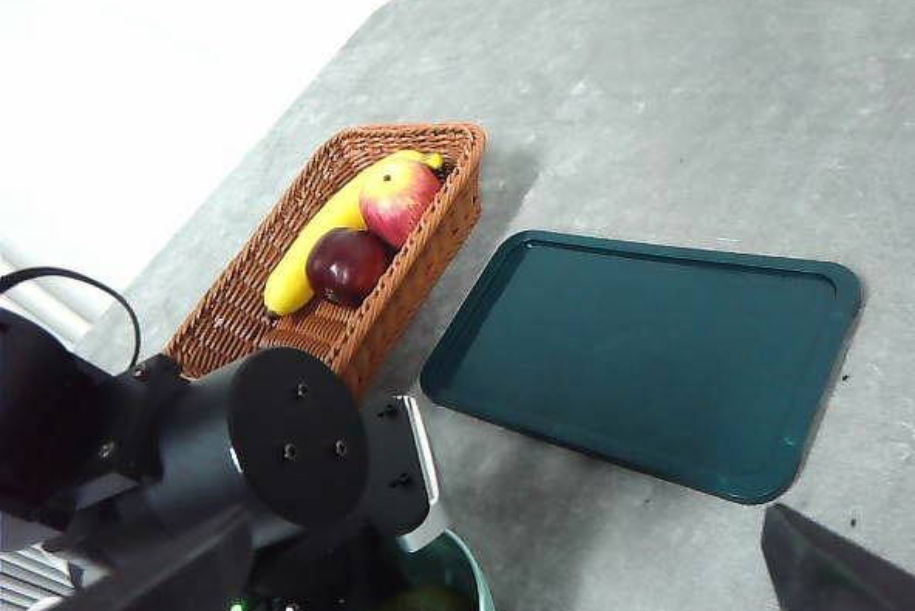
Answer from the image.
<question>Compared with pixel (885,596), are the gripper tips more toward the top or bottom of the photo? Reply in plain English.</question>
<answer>The gripper tips are closer to the top edge than pixel (885,596).</answer>
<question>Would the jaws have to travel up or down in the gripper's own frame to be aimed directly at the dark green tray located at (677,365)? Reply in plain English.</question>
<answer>In gripper coordinates, the vertical direction toward the dark green tray located at (677,365) is down.</answer>
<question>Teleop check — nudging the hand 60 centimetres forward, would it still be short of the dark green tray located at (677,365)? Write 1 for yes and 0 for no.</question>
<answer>0</answer>
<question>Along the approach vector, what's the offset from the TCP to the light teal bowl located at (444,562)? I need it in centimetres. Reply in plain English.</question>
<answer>Moving straight along its axis, the tool tip reaches the level of the light teal bowl located at (444,562) after 20.8 centimetres.</answer>
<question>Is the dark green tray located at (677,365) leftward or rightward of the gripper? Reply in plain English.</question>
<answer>Relative to my fingers, the dark green tray located at (677,365) is on my right.</answer>
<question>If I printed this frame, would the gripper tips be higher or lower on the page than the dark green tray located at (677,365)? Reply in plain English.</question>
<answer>The gripper tips are lower in the frame.</answer>
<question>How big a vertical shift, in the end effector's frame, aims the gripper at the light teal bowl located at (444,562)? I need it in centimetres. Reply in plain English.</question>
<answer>In the tool frame, the up-or-down offset from the tool line to the light teal bowl located at (444,562) is 16.6 centimetres down.</answer>
